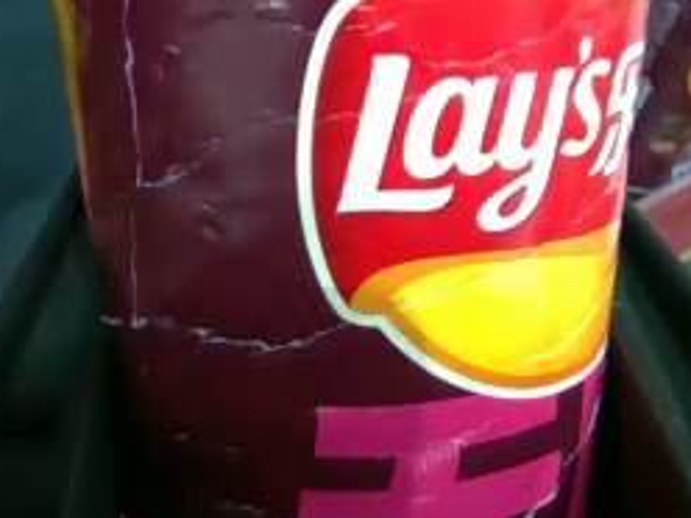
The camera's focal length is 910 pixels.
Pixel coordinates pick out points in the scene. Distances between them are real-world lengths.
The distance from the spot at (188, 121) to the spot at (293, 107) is 0.3 inches.
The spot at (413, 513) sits 3.2 inches from the camera.
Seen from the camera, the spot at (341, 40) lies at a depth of 2.6 inches.
